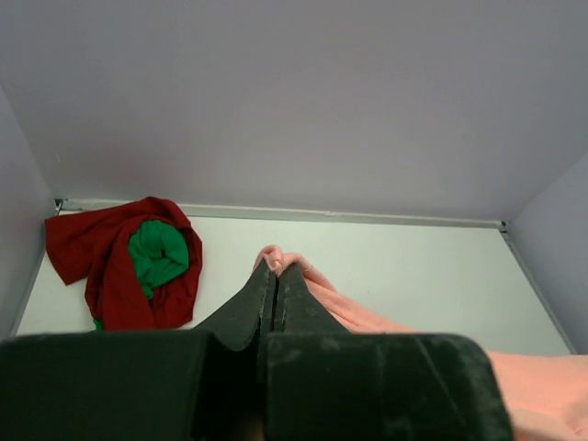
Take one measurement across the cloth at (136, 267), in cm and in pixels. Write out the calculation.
True size ≈ 24.7 cm
Edges: (64, 282), (201, 254)
Size in pixels = sqrt((201 - 64)^2 + (282 - 254)^2) = 140 px
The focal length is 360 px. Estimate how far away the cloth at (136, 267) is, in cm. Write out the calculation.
Depth = focal length * true size / size in pixels = 360 * 24.7 / 140 = 63.5 cm
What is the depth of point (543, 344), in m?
0.795
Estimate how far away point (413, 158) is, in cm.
79.5
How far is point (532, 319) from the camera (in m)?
0.833
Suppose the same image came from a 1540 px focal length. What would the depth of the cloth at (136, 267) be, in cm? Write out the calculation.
Depth = focal length * true size / size in pixels = 1540 * 24.7 / 140 = 271.7 cm
